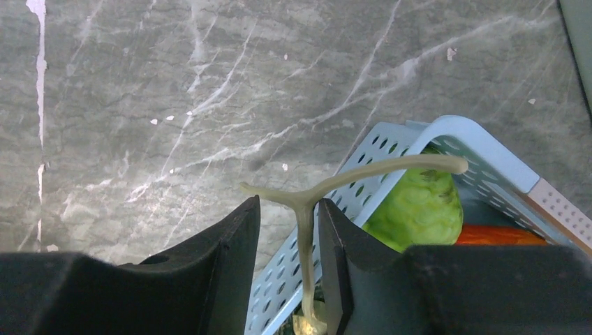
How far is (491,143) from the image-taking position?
0.139 metres

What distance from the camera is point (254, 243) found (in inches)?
4.86

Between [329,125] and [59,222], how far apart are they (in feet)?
0.666

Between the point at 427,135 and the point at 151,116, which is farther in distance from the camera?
the point at 151,116

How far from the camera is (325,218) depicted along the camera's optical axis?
0.371ft

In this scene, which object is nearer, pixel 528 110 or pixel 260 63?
pixel 260 63

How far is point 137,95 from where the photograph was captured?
19.6 cm

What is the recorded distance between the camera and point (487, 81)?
8.57 inches

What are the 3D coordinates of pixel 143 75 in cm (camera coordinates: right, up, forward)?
(-10.2, 5.8, 19.3)

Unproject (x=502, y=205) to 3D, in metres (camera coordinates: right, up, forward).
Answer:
(0.139, -0.027, 0.207)

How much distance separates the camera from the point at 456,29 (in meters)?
0.206

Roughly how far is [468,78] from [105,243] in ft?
0.950

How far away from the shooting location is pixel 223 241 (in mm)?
89

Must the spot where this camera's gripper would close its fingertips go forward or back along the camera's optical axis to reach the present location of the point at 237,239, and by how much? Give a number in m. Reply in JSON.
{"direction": "back", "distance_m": 0.056}

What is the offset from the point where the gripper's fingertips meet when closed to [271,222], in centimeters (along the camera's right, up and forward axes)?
(-1.7, -2.4, 8.0)

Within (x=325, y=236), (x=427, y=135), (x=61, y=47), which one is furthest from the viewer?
(x=61, y=47)

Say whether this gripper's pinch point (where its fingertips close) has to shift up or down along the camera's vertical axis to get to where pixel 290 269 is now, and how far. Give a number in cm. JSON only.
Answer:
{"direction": "down", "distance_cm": 4.2}

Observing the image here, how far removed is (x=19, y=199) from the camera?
20.5 centimetres

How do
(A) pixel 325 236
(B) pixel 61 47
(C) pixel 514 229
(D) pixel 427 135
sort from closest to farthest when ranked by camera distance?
1. (A) pixel 325 236
2. (D) pixel 427 135
3. (B) pixel 61 47
4. (C) pixel 514 229

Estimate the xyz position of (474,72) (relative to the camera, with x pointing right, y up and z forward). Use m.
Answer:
(0.124, 0.067, 0.215)

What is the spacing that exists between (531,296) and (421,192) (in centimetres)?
13.5

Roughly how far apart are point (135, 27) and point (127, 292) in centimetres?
19.5

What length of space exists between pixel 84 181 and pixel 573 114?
364 millimetres

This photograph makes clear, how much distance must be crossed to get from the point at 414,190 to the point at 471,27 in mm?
131

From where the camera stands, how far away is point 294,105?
20.8 centimetres

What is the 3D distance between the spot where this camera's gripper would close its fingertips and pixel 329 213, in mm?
37
